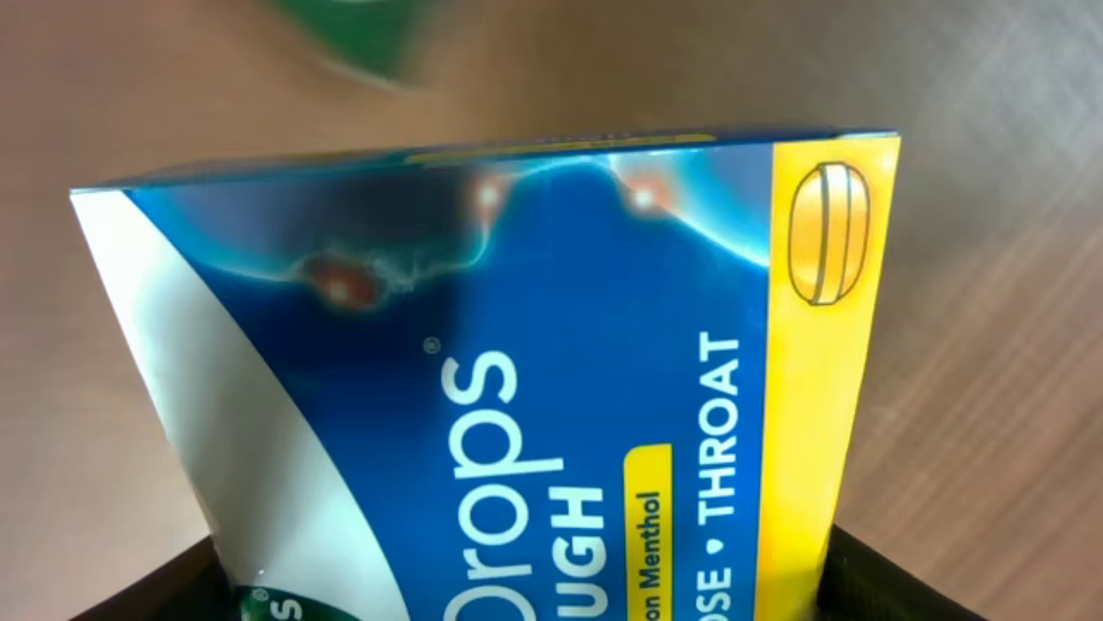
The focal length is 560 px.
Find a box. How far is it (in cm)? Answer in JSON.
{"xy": [500, 352], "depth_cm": 5.8}
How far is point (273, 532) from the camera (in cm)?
6.4
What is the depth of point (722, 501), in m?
0.064
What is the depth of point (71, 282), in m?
0.165
